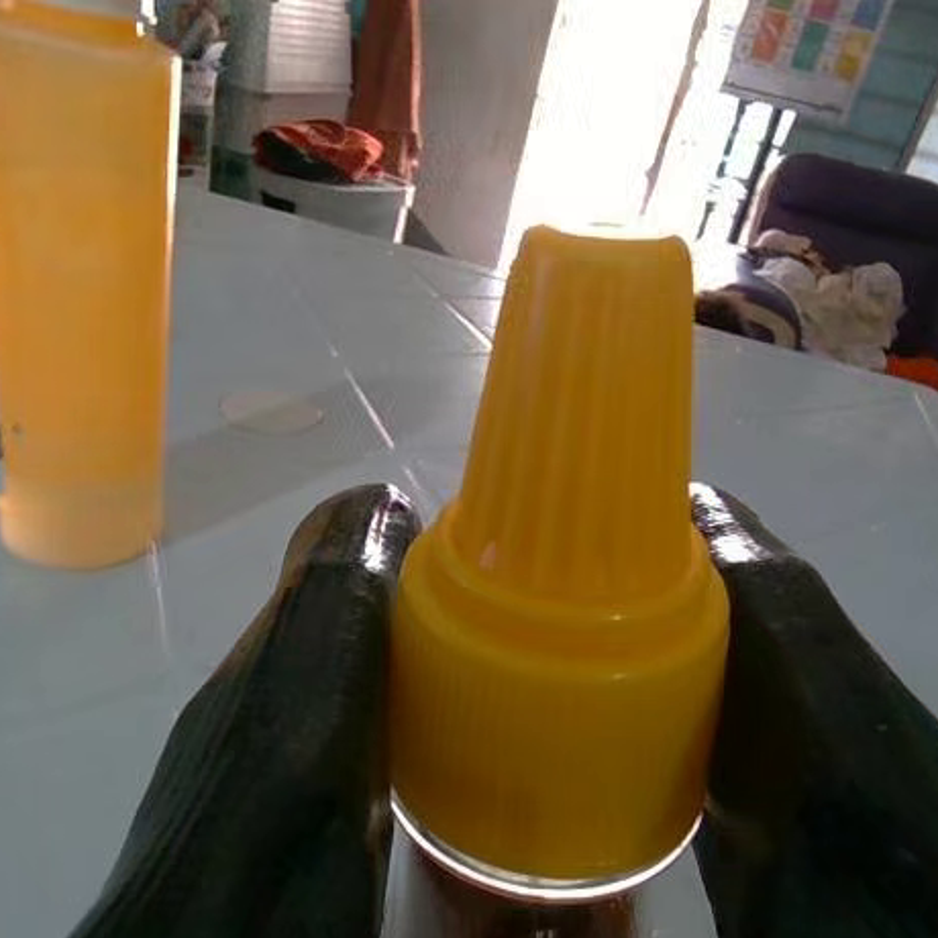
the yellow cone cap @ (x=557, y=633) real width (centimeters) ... 2.5
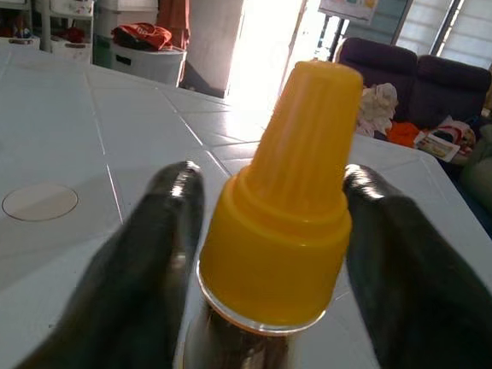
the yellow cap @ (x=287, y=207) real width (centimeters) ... 2.4
